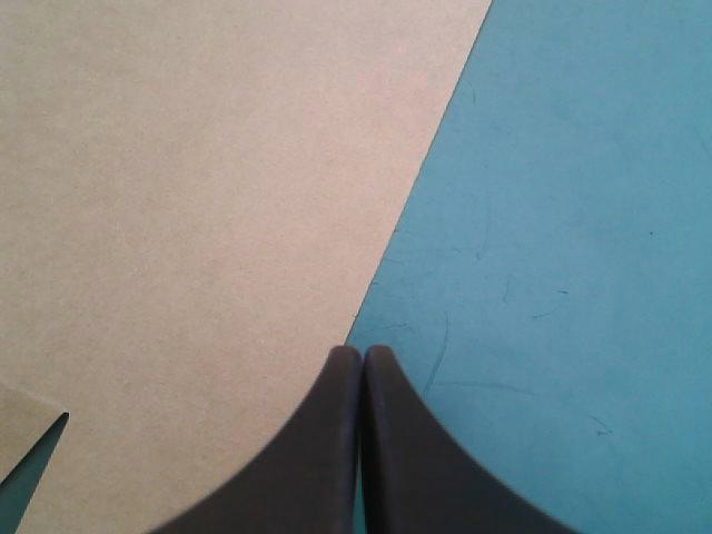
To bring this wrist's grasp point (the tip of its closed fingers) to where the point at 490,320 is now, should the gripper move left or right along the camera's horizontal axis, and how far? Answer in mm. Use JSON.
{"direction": "right", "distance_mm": 62}

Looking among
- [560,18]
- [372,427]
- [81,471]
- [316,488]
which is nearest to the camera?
[316,488]

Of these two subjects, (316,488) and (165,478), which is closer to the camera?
(316,488)

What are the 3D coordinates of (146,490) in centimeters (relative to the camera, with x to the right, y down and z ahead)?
(-8.9, 10.7, 23.8)

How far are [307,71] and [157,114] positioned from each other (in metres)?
0.08

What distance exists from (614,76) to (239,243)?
8.20 inches

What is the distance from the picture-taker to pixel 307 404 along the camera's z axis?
9.2 cm

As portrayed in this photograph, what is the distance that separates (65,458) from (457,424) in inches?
6.76

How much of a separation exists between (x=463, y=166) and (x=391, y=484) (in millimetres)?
220

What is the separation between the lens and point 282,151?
272 millimetres

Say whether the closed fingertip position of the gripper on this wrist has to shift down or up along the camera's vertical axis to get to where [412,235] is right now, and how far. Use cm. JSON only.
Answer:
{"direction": "up", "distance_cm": 3.5}

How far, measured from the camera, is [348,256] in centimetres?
26.2

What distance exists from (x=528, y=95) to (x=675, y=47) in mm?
83

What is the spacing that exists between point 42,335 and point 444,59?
234mm

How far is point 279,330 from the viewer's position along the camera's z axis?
0.831 ft

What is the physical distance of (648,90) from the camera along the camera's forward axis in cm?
28.4

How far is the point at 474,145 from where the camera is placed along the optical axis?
0.907 feet

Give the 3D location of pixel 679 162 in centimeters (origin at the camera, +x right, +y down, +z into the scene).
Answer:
(16.1, -3.9, 27.6)

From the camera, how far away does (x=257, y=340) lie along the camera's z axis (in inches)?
9.92

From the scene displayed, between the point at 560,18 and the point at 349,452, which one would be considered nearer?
the point at 349,452

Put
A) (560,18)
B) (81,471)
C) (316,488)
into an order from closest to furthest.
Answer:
(316,488)
(81,471)
(560,18)

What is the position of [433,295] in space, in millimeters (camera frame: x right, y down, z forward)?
(37, 26, 260)

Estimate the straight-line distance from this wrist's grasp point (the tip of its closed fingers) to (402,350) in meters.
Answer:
0.14

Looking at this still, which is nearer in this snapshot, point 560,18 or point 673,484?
point 673,484

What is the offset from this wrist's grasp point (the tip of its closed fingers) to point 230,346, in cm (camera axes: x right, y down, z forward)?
(-5.8, 1.6, 12.9)

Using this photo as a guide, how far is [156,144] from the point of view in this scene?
0.890 feet

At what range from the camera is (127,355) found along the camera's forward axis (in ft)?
0.82
